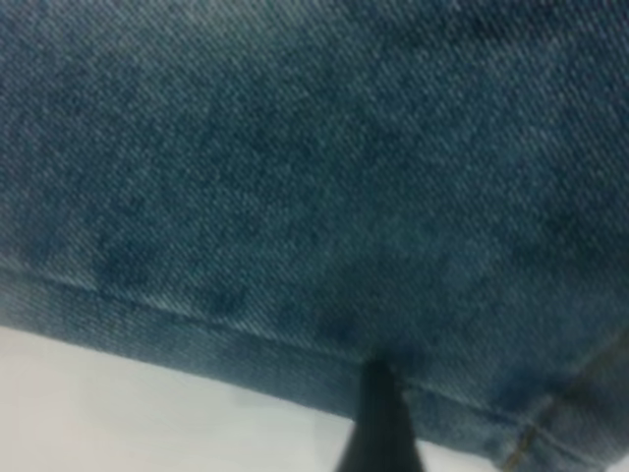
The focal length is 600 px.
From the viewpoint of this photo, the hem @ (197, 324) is 12.2 cm away.
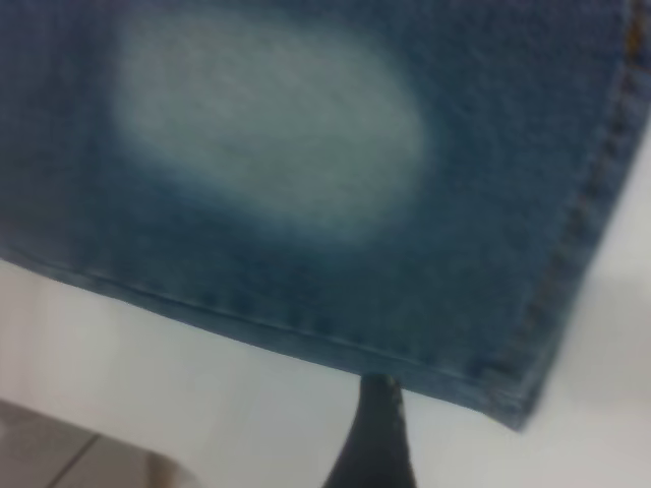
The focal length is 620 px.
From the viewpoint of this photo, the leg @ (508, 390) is 27.8 cm away.
